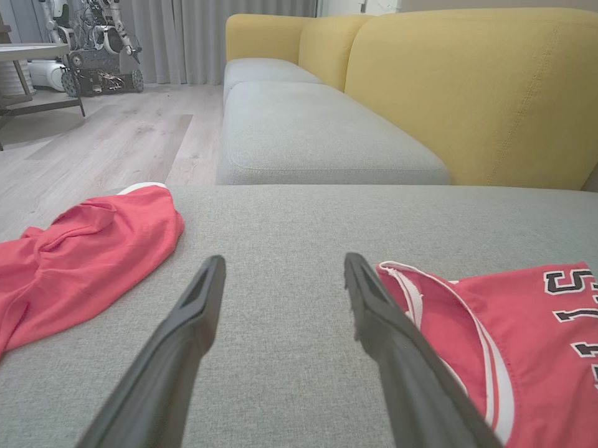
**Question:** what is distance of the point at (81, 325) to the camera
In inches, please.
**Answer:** Around 9.6 in

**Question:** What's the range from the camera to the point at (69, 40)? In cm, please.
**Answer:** Around 272.6 cm

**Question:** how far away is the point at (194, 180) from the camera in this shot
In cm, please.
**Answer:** Around 134.8 cm

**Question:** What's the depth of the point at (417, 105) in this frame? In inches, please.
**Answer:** Around 38.3 in

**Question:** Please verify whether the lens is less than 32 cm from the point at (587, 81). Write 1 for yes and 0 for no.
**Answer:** 0

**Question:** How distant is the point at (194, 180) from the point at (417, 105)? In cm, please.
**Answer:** Around 93.0 cm

